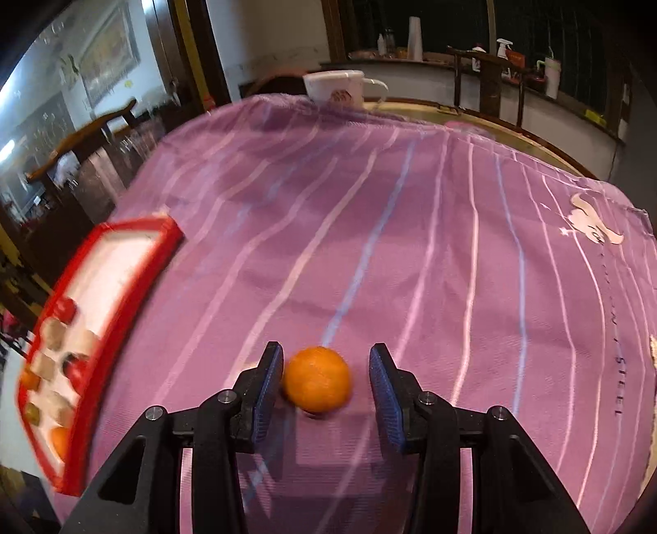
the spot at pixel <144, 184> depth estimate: 32.4 centimeters
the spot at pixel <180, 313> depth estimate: 17.6 centimeters
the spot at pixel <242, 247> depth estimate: 20.7 centimeters
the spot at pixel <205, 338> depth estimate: 16.1 centimeters
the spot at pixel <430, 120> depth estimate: 44.0 centimeters
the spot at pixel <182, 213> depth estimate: 26.4 centimeters
